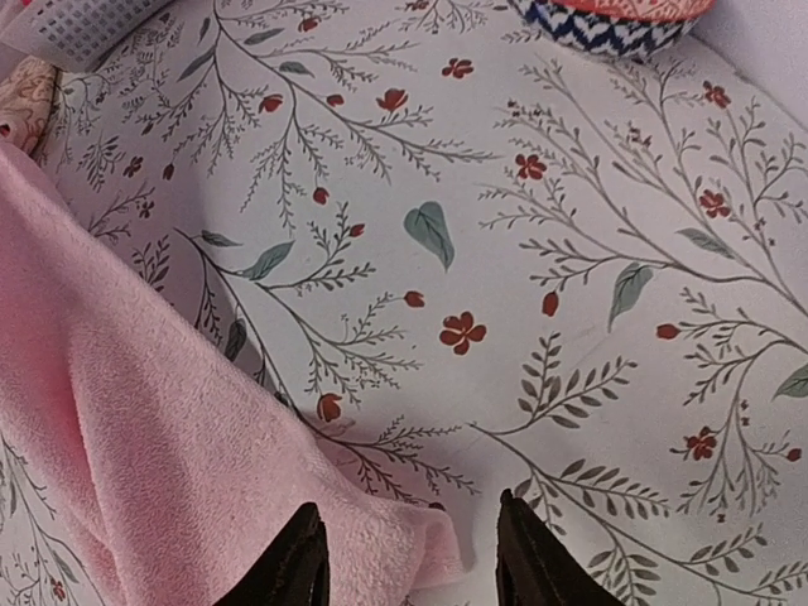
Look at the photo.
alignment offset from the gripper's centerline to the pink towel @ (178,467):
9.5 centimetres left, 4.0 centimetres down.
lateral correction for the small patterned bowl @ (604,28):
8.2 centimetres right.
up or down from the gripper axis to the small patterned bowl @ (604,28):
Up.
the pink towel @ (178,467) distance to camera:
15.2 centimetres.
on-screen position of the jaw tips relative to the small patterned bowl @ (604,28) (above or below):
Below.
